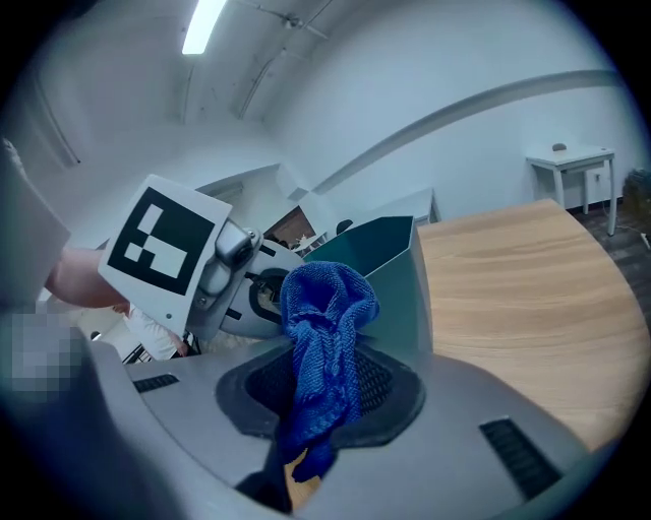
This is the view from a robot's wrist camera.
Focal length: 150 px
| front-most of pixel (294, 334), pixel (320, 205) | pixel (294, 334) |
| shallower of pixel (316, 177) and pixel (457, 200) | pixel (457, 200) |
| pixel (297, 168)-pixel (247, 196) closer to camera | pixel (297, 168) |
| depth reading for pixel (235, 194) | 4.1 m |
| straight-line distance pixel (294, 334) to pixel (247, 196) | 4.7 m |
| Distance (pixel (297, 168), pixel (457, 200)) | 2.4 m |
